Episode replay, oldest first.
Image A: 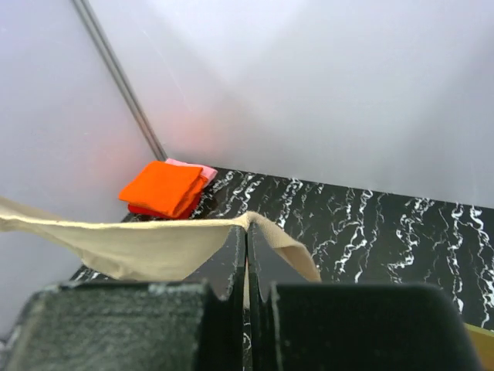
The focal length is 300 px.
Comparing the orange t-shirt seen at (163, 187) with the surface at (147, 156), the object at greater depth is the surface at (147, 156).
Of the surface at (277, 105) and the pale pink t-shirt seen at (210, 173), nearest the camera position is the surface at (277, 105).
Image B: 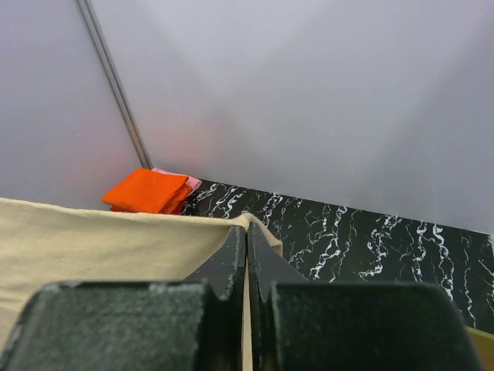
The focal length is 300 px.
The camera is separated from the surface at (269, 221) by 920 mm.
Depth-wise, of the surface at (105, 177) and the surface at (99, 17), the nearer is the surface at (99, 17).
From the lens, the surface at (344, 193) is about 904 mm away.
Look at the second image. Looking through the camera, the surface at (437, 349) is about 30 mm away.
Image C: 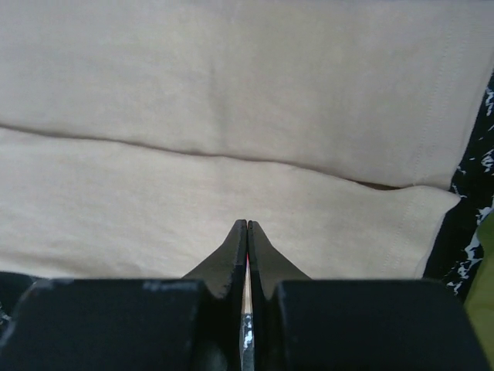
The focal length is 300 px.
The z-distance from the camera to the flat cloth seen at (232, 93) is 190 mm.
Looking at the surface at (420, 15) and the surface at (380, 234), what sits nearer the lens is the surface at (420, 15).
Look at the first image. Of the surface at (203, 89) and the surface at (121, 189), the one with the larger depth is the surface at (121, 189).
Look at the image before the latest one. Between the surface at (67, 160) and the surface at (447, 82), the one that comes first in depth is the surface at (447, 82).
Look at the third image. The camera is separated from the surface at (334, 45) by 174 mm.
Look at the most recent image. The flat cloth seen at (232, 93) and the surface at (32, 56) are 138 mm apart.
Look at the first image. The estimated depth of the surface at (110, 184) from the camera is 1012 mm.
